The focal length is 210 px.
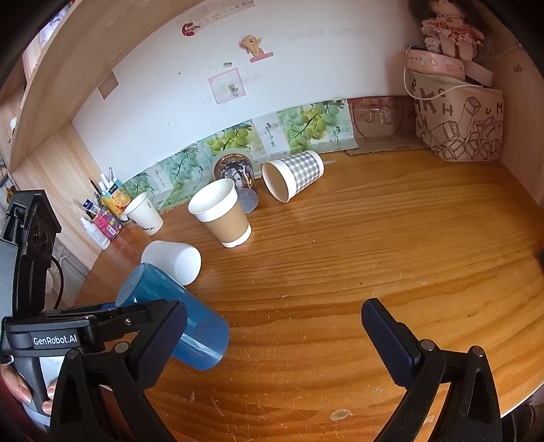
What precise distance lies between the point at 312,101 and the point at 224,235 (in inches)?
13.31

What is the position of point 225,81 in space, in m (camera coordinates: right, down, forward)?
(-0.109, -0.346, 0.349)

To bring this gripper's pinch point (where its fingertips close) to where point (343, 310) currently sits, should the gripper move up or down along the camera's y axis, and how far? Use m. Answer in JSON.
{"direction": "down", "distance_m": 0.034}

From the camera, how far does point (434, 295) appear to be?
6.50 inches

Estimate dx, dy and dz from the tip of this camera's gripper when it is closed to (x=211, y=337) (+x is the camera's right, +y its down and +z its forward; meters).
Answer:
(-0.054, 0.044, 0.026)

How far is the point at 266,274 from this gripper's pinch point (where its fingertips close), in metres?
0.130

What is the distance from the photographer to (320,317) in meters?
0.200

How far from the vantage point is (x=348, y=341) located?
6.81 inches

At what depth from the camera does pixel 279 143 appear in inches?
18.13

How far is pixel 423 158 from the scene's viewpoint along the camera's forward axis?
0.308 metres

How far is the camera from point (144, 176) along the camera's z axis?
1.812 ft

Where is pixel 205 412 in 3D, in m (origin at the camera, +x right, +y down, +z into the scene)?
(-0.074, 0.182, 0.158)

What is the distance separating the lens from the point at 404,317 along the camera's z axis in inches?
6.55

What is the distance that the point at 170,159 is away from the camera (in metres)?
0.505

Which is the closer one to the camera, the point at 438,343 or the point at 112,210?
the point at 438,343

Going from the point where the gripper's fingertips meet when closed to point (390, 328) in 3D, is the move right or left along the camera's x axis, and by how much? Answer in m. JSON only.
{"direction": "right", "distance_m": 0.050}

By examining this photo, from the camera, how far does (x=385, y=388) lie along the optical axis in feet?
0.427

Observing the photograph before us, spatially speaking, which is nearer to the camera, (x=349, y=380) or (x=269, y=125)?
(x=349, y=380)

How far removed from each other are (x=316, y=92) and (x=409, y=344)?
459mm

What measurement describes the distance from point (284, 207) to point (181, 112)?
0.362 m

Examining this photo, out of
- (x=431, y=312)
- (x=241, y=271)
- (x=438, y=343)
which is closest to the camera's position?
(x=438, y=343)

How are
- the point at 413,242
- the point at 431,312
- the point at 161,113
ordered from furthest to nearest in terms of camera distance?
1. the point at 161,113
2. the point at 413,242
3. the point at 431,312

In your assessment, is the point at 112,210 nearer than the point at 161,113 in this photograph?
No

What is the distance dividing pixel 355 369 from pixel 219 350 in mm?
122

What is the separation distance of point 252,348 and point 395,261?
0.604 ft

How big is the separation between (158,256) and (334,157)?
36.8 centimetres

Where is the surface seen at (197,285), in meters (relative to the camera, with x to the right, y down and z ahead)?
(-0.112, 0.064, 0.283)
